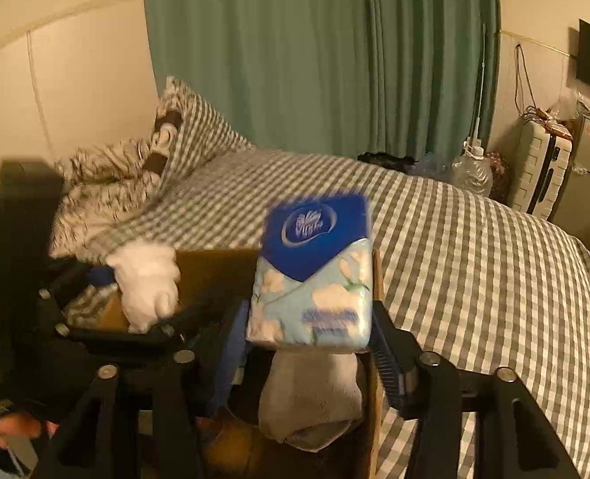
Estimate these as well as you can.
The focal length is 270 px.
From where the picture was taken, the grey cloth seen at x=308, y=397 is about 12 centimetres away.
Measured from the camera, the blue tissue pack seen at x=312, y=274 is 11 centimetres away.
The distance between the camera and pixel x=172, y=69 comes out to 63 centimetres.
